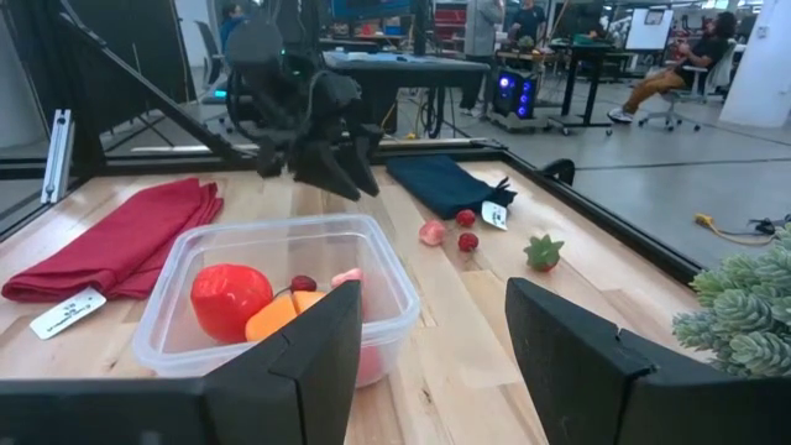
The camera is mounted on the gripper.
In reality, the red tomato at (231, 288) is 5.1 cm wide.
